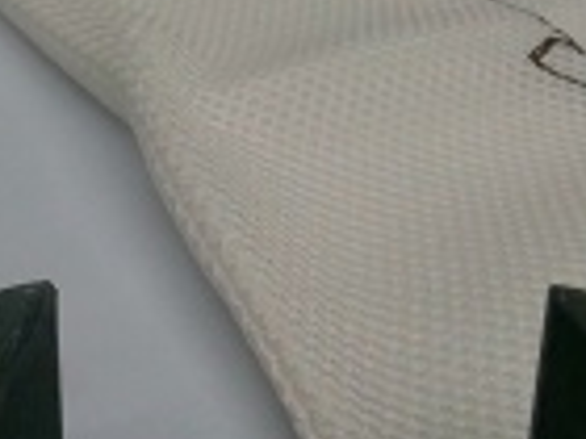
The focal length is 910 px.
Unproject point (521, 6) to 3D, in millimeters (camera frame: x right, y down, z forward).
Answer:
(67, -63, 284)

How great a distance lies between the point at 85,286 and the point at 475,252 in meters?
0.086

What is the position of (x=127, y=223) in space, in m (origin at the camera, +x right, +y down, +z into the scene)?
(-0.037, 0.001, 0.202)

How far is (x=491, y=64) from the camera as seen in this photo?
0.257 meters

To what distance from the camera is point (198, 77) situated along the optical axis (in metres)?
0.238

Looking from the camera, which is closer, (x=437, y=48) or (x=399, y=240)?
(x=399, y=240)

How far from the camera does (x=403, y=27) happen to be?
0.264 meters

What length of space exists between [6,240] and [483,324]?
4.06 inches

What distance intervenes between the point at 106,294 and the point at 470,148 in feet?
0.330

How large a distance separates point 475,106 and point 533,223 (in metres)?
0.043

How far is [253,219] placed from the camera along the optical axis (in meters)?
0.205

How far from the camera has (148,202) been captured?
0.686 feet

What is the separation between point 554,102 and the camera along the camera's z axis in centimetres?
25.0

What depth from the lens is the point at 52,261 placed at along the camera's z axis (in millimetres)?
191

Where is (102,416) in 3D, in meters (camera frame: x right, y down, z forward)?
(-0.036, 0.037, 0.165)

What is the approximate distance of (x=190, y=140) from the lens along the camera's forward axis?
220 mm

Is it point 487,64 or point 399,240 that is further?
point 487,64

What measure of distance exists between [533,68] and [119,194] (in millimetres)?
122

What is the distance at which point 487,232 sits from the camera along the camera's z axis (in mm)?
212
